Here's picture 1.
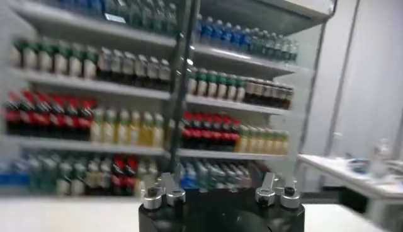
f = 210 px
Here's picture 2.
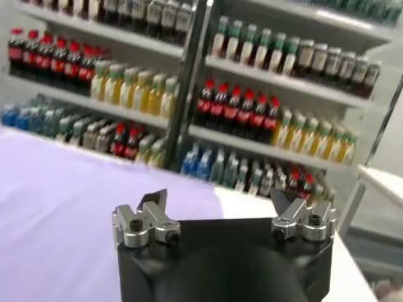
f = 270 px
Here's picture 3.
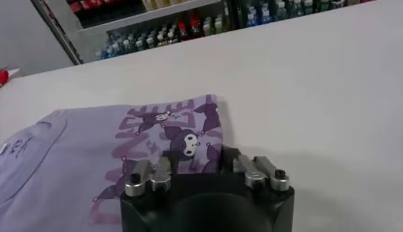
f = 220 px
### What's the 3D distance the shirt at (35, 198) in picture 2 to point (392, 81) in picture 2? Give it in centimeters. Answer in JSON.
{"answer_cm": 151}

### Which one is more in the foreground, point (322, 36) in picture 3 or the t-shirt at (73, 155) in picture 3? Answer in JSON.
{"answer": "t-shirt at (73, 155) in picture 3"}

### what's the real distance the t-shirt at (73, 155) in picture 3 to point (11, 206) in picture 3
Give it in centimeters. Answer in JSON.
{"answer_cm": 8}

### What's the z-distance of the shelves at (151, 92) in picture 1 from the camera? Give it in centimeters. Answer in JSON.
{"answer_cm": 128}

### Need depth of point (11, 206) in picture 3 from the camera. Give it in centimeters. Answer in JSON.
{"answer_cm": 24}

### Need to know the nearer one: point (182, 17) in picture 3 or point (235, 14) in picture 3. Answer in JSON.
{"answer": "point (235, 14) in picture 3"}

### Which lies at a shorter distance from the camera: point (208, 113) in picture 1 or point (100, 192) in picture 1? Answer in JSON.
{"answer": "point (100, 192) in picture 1"}

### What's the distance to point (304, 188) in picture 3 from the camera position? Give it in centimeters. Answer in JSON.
{"answer_cm": 18}

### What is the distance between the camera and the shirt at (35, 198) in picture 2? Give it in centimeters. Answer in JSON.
{"answer_cm": 35}

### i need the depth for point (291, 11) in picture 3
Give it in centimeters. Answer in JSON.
{"answer_cm": 116}

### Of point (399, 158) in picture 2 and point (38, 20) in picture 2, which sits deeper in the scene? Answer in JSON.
{"answer": "point (399, 158) in picture 2"}

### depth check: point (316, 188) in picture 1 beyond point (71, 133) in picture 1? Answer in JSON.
{"answer": true}

